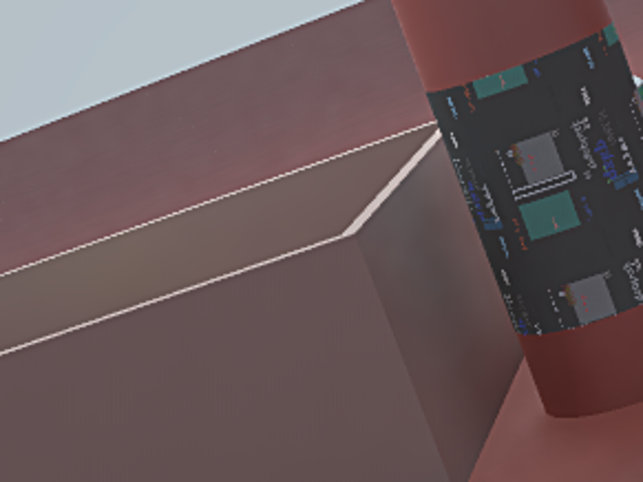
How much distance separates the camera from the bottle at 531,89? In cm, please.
It's 94.9 centimetres away.
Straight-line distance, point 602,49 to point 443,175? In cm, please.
Best guess: 15.6 centimetres.
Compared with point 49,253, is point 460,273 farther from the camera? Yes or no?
no
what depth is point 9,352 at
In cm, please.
Its depth is about 95.0 centimetres.
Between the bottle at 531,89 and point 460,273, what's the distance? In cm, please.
~14.1 centimetres
